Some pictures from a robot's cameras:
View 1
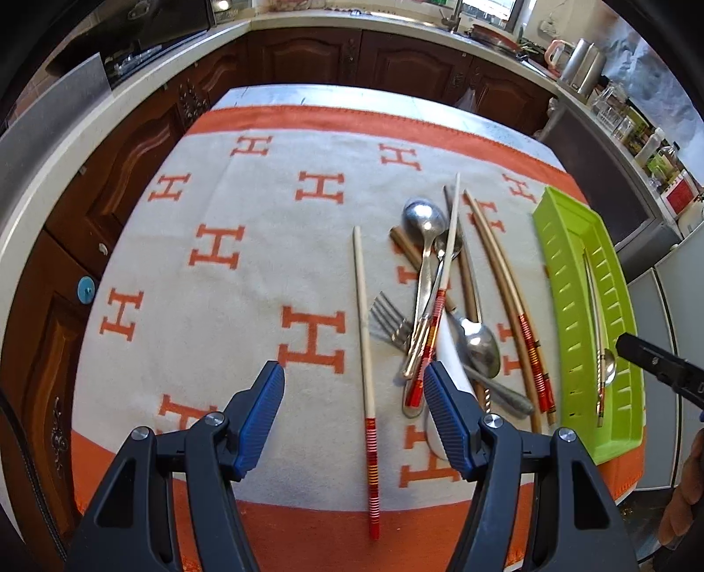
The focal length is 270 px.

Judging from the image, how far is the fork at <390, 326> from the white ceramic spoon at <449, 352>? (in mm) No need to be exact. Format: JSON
{"estimate_mm": 47}
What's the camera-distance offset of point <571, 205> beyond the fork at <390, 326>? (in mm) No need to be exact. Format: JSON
{"estimate_mm": 51}
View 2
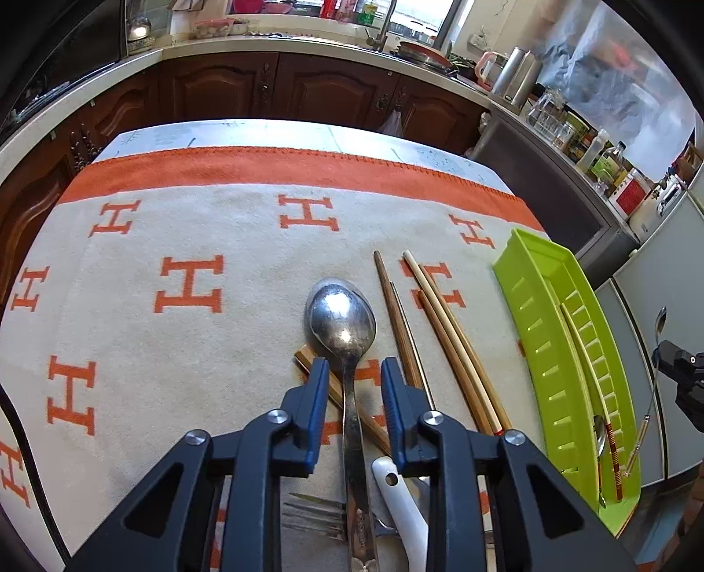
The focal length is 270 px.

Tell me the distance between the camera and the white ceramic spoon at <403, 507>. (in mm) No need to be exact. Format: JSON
{"estimate_mm": 105}
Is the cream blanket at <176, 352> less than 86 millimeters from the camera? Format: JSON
{"estimate": false}
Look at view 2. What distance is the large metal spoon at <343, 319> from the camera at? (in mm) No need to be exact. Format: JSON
{"estimate_mm": 148}
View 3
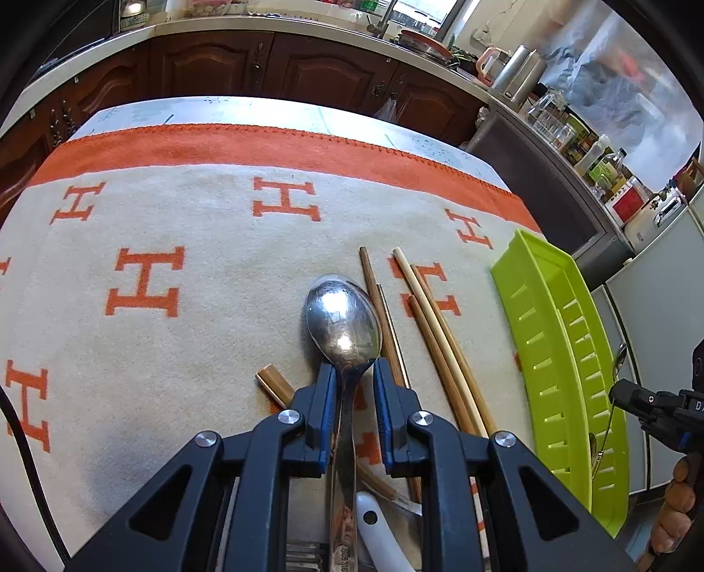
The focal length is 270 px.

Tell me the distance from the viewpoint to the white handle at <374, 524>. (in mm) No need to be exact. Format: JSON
{"estimate_mm": 90}
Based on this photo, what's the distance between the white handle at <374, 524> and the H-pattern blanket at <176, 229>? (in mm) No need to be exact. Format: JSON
{"estimate_mm": 191}
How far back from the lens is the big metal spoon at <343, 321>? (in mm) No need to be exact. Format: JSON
{"estimate_mm": 131}
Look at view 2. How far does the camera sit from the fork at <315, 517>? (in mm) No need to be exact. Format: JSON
{"estimate_mm": 99}
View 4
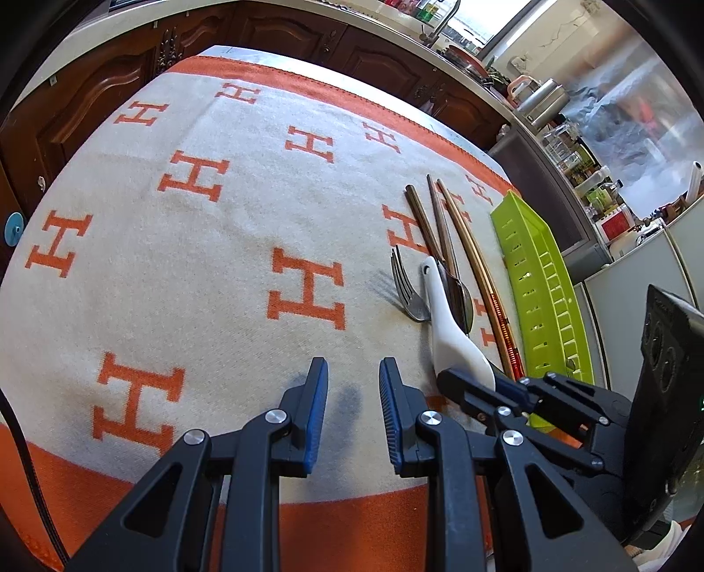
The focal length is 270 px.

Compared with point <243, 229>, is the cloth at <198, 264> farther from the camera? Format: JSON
{"estimate": false}
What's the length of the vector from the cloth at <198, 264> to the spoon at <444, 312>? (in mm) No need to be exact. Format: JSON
{"estimate_mm": 151}
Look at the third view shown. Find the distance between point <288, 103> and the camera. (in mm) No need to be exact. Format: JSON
{"estimate_mm": 278}
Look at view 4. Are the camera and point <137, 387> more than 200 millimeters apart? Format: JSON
{"estimate": false}
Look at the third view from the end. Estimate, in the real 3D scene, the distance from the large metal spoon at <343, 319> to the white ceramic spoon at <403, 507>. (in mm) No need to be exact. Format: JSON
{"estimate_mm": 107}
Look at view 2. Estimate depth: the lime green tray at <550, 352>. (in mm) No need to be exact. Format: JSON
{"estimate_mm": 162}
